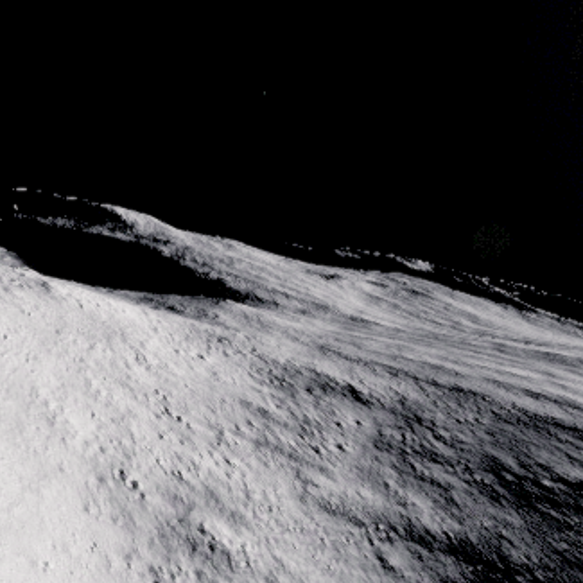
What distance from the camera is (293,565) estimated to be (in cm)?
3384

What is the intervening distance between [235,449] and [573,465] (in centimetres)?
3750

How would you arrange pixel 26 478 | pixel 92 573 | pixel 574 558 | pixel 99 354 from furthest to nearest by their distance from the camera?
pixel 99 354 > pixel 574 558 > pixel 26 478 > pixel 92 573

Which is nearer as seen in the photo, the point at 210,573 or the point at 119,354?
the point at 210,573

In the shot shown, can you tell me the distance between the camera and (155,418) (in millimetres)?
44891

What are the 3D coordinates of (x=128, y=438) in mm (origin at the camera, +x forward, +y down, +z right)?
(40286, 10055, -10492)

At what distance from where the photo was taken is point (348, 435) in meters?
55.9

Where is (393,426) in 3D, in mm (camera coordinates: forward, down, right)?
(61289, 15001, 11471)

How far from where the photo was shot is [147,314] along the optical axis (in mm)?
72504

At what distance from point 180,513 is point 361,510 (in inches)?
571

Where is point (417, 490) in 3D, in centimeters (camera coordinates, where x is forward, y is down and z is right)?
(4760, 1726, 1094)

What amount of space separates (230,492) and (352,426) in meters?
22.1

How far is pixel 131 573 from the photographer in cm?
2848

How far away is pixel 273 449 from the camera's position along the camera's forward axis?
157 feet

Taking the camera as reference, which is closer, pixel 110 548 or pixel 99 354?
pixel 110 548

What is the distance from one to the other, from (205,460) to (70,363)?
13.1m

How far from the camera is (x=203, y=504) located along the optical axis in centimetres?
3638

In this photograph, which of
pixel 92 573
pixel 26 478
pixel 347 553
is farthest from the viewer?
pixel 347 553

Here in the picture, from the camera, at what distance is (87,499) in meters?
32.3

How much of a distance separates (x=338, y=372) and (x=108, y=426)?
41.6m

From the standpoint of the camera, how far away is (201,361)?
6308 centimetres

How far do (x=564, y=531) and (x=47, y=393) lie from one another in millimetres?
40590

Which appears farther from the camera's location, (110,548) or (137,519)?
(137,519)
